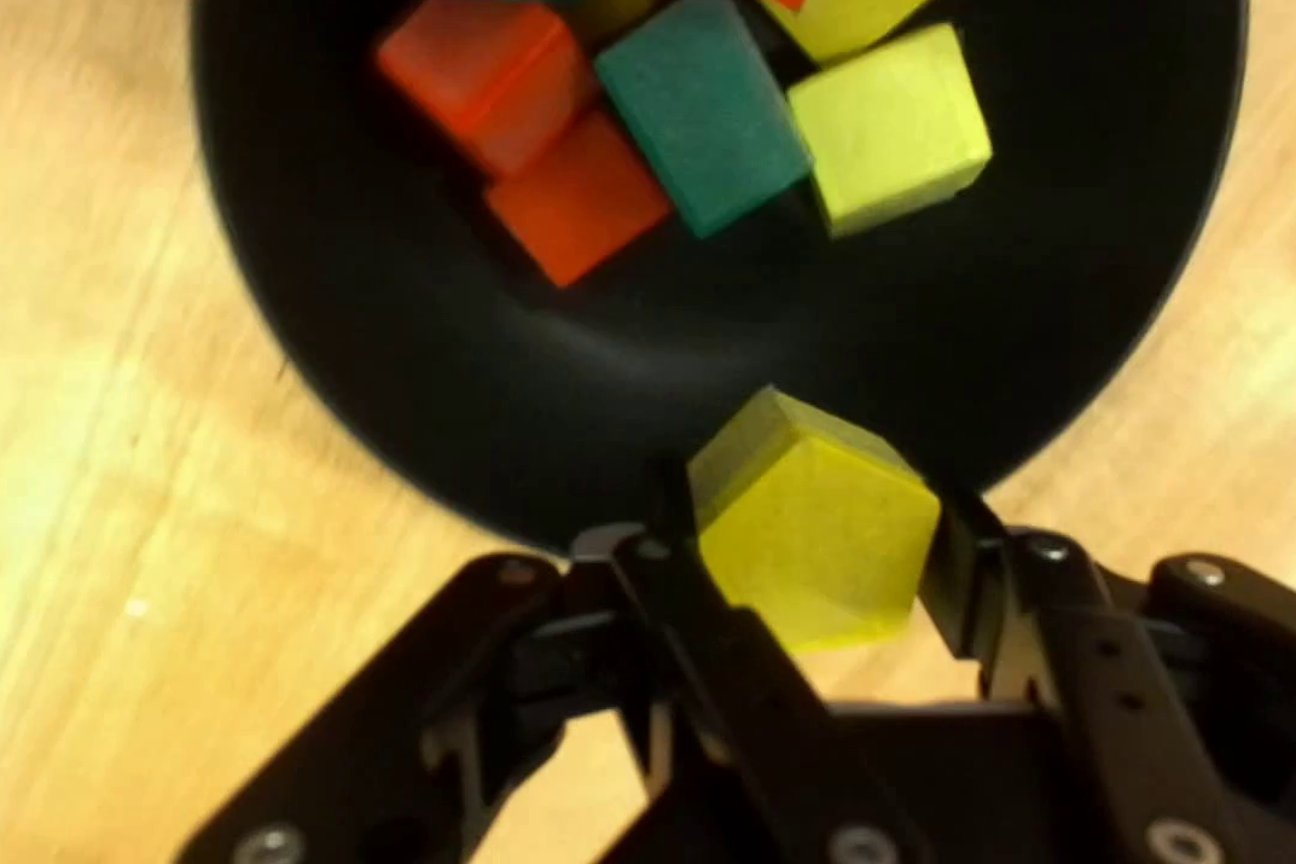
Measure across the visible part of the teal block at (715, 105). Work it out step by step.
Actual span: about 2.9 cm
Opposite edges: (639, 150), (771, 73)
Span in pixels = sqrt((771 - 639)^2 + (150 - 73)^2) = 153 px
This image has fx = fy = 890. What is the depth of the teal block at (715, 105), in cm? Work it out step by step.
Depth = focal length * actual span / span in pixels = 890 * 2.9 / 153 = 16.9 cm
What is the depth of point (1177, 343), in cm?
23.8
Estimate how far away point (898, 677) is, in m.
0.283
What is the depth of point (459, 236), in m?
0.202
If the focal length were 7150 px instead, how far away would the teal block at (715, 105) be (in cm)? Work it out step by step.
Depth = focal length * actual span / span in pixels = 7150 * 2.9 / 153 = 135.5 cm
